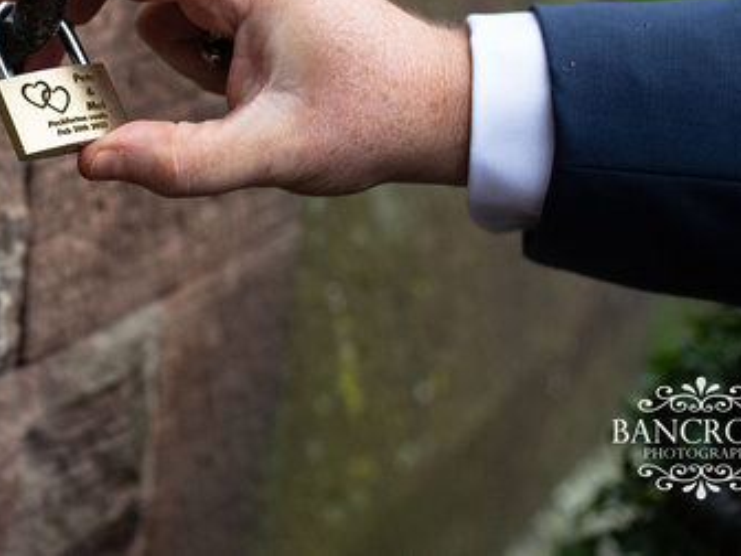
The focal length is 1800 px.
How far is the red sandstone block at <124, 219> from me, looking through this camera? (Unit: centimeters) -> 77.7 cm.
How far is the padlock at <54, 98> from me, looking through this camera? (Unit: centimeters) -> 56.5 cm.
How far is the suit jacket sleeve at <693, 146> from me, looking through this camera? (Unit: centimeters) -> 60.0 cm.
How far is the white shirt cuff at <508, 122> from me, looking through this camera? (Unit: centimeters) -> 62.1 cm.
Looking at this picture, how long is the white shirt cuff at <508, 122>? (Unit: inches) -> 2.9 in.
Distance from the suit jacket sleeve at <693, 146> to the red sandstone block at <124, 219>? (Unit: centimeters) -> 26.6 cm.
